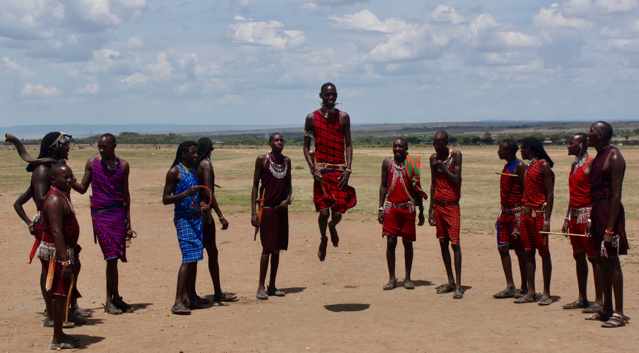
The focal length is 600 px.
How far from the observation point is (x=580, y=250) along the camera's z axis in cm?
704

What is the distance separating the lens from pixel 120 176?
23.2ft

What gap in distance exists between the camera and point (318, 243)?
12.3 metres

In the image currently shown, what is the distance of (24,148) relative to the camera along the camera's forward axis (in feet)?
22.3

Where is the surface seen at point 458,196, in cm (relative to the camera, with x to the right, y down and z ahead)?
(189, 27, 816)

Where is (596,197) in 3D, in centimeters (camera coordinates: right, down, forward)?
(300, 23, 650)

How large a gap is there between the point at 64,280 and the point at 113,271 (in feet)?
4.08

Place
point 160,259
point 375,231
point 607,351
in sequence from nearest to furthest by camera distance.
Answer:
point 607,351 < point 160,259 < point 375,231

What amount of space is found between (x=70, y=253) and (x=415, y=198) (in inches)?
178

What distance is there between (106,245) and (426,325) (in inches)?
148

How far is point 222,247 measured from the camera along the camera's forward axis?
38.9 feet

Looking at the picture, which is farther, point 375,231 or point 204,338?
point 375,231

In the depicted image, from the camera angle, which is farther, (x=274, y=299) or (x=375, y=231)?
(x=375, y=231)

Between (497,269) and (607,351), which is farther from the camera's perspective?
(497,269)

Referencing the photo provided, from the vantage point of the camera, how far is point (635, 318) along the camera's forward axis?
669cm

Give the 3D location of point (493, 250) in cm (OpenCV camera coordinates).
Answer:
(331, 140, 1143)

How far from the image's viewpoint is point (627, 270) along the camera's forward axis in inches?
369

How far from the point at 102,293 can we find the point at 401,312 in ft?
13.5

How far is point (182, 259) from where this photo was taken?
850 centimetres

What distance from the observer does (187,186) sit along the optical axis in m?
7.26

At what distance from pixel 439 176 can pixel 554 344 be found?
293 centimetres

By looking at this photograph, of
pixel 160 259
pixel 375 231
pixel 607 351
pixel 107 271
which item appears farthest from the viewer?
pixel 375 231

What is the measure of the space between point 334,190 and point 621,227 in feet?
11.4
